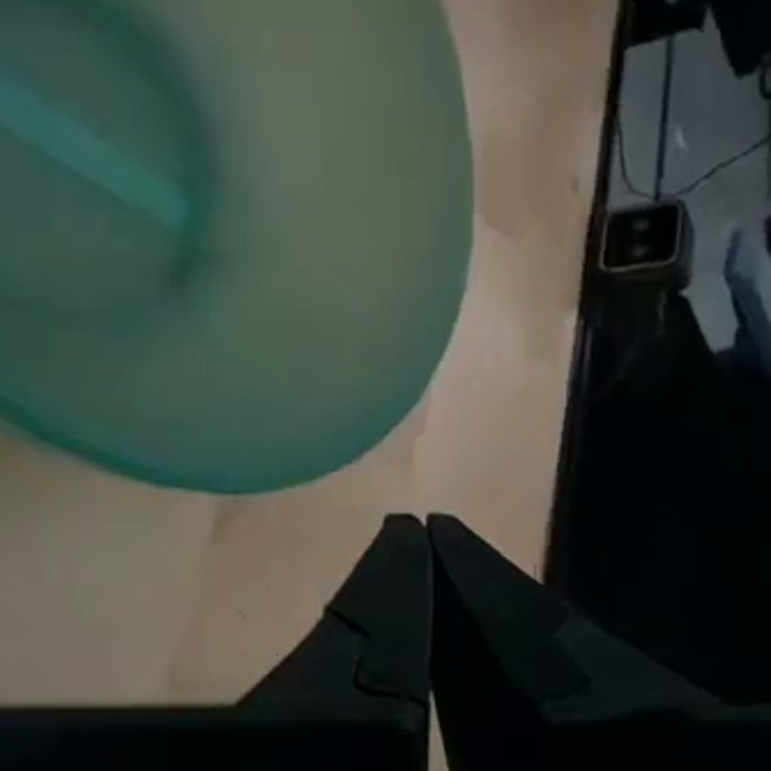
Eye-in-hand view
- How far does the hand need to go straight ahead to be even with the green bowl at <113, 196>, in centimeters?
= 12.1
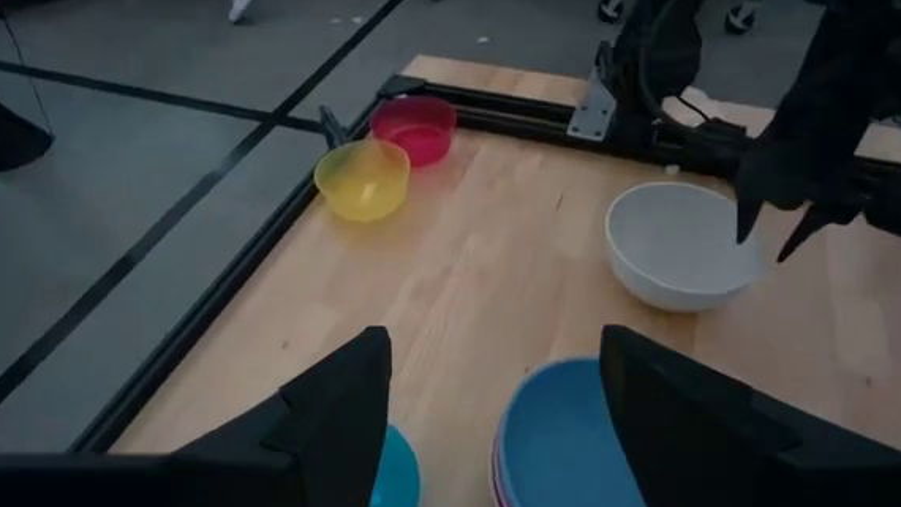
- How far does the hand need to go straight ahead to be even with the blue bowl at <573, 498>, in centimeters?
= 17.5
